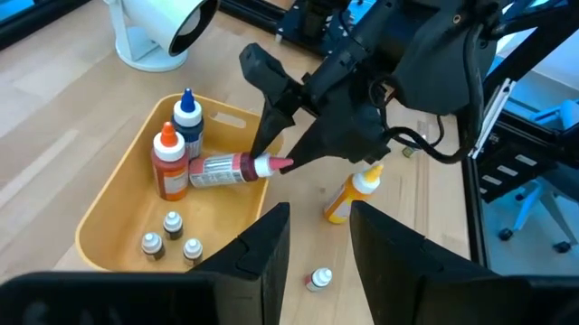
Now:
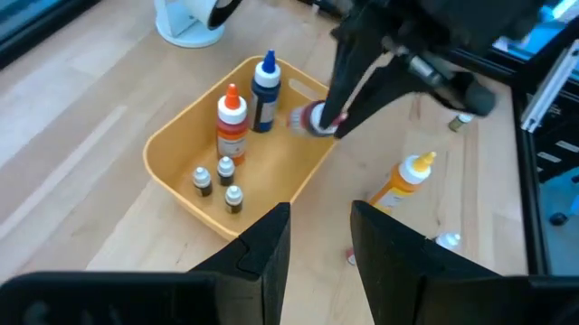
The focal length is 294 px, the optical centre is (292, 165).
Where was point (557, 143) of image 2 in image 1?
[498, 168]
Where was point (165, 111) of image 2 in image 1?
[121, 136]
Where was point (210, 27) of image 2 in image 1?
[171, 53]
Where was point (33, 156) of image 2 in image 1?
out of view
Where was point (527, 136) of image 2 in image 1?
[471, 162]
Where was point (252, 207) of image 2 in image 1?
[210, 234]
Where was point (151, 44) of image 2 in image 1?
[109, 67]
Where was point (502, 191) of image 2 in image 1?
[451, 213]
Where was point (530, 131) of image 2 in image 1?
[473, 157]
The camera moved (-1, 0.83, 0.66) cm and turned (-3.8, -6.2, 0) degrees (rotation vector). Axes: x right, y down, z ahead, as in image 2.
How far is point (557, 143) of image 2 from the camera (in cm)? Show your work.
In image 1: (498, 168)
Lens distortion: small
Without the rotation = (498, 168) rotated by (3.8, 6.2, 0) degrees = (550, 148)
Parallax in x = 550 - 557 = -7 px, too small to triangulate
Estimated depth ≈ 60.2 cm
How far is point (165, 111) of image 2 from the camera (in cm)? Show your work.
In image 1: (121, 136)
Lens distortion: small
Without the rotation = (121, 136) rotated by (3.8, 6.2, 0) degrees = (160, 118)
Parallax in y = 118 - 111 = 7 px, too small to triangulate
Estimated depth ≈ 38.1 cm
